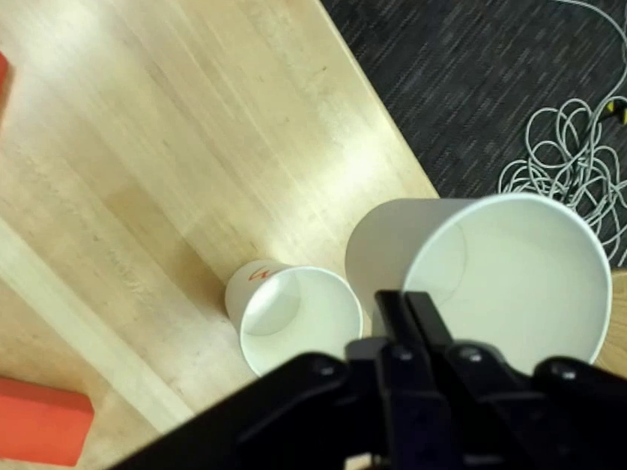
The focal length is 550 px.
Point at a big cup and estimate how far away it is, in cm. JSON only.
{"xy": [510, 269], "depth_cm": 22.9}
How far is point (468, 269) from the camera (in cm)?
24.8
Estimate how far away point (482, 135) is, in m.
1.675
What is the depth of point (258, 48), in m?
0.377
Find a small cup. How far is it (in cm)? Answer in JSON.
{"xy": [303, 319], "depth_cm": 39.7}
